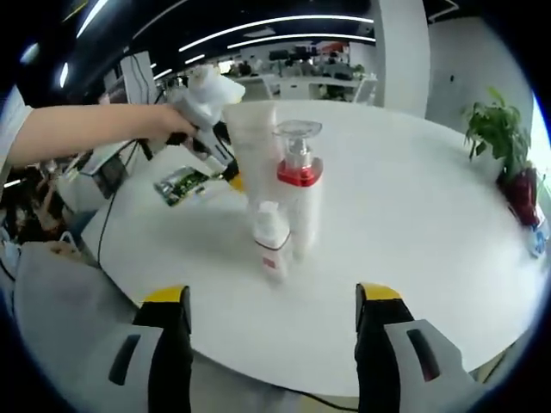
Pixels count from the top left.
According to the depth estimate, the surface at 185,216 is 12.9 inches from the camera.
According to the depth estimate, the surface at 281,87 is 78.7 inches from the camera.
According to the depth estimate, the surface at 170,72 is 141.6 inches from the camera.
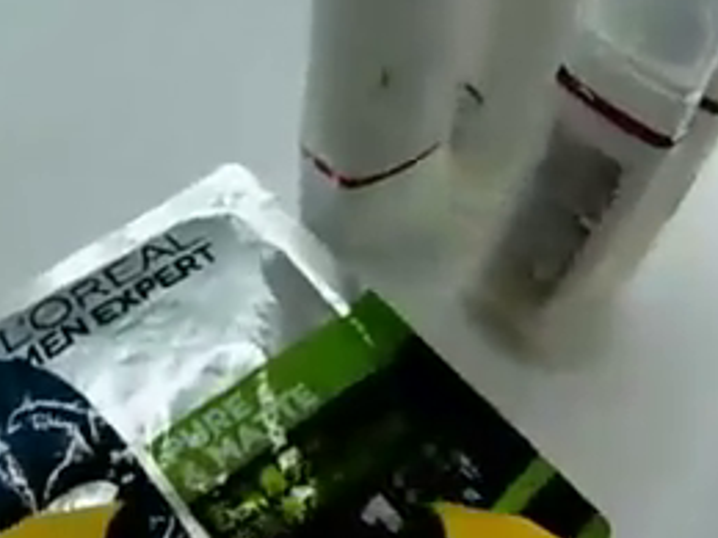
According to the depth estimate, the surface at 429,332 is 6.4 inches from the camera.
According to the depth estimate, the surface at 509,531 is 3.5 inches from the camera.
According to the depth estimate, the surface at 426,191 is 6.7 inches from the camera.
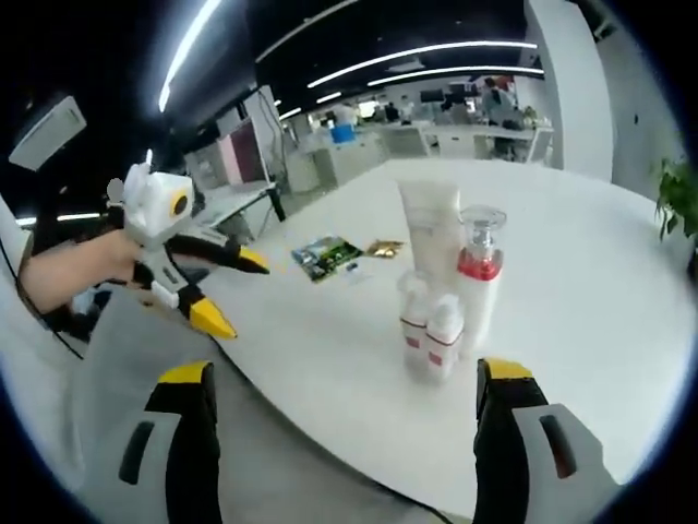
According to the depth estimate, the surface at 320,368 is 10.8 inches from the camera.
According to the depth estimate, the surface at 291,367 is 11.2 inches from the camera.
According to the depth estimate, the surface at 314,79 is 142.7 inches from the camera.
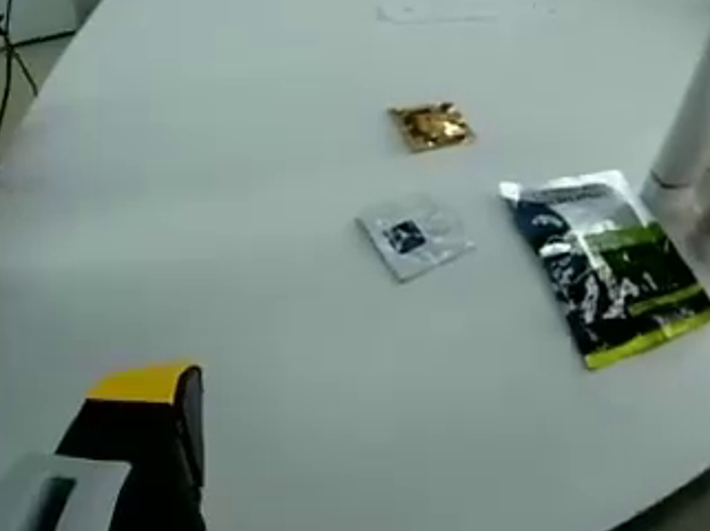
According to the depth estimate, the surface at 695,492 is 7.9 inches from the camera.
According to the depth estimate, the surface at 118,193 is 13.6 inches from the camera.
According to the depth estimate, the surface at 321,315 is 11.2 inches from the camera.
